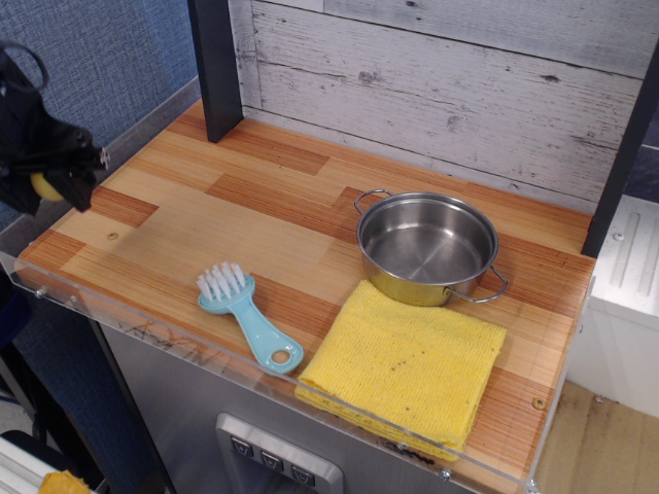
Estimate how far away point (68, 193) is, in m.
0.390
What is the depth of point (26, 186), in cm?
41.2
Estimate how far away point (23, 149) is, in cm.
35.7
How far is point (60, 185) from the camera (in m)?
0.381
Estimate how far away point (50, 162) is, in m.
0.372
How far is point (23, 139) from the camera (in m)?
0.357
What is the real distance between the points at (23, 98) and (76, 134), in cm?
3.6
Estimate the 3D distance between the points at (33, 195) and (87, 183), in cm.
3.9
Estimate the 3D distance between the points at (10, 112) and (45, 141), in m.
0.024
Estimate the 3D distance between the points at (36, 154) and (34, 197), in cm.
7.2
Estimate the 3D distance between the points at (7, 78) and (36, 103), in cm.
2.8
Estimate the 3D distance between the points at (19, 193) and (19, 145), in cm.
6.0
